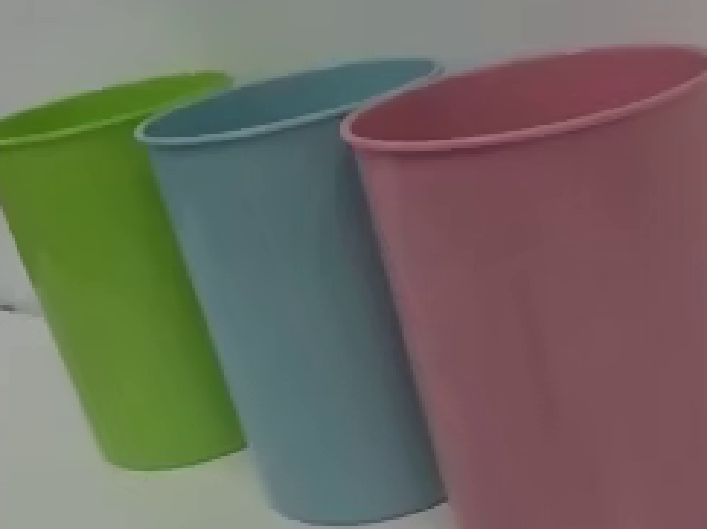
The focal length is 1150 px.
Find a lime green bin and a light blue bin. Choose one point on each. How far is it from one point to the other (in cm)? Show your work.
Lime green bin: pixel (91, 225), depth ≈ 66.3 cm
Light blue bin: pixel (272, 216), depth ≈ 55.1 cm
Gap across the image ≈ 12.9 cm
Depth gap = 66.3 − 55.1 = 11.2 cm
Straight-line distance = √(gap across the image² + depth gap²) = √(12.9² + 11.2²) = 17.1 cm
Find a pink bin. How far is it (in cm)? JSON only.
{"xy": [557, 274], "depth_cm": 45.2}
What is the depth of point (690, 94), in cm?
44.6
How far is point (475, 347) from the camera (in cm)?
47.8
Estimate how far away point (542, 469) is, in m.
0.495
